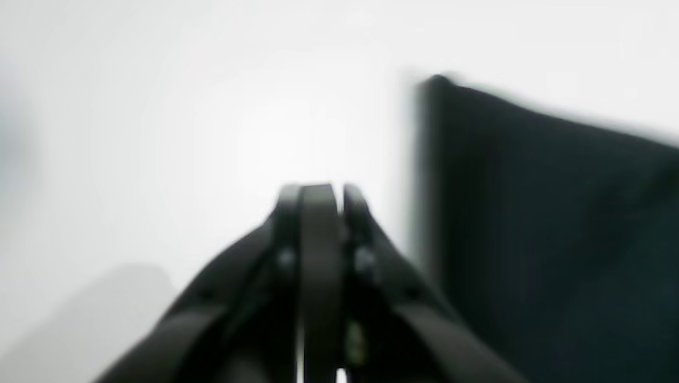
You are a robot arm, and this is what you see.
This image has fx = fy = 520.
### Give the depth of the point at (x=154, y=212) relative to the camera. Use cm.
18.3 centimetres.

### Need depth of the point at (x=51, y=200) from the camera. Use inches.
6.7 inches.

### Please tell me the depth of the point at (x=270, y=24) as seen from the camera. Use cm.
20.7 centimetres.

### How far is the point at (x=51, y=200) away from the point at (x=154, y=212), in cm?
3.4 centimetres.

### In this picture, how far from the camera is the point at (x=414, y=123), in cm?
22.8 centimetres.

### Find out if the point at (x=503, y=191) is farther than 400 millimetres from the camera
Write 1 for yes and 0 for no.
0

